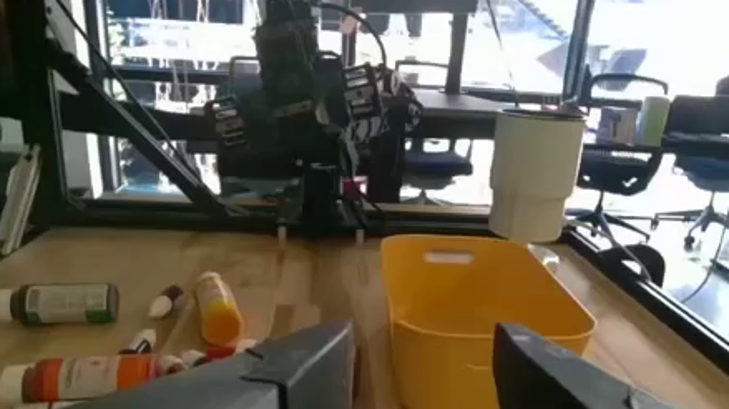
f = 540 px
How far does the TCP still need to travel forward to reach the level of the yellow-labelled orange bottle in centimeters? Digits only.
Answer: 31.3
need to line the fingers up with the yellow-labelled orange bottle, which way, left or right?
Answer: left
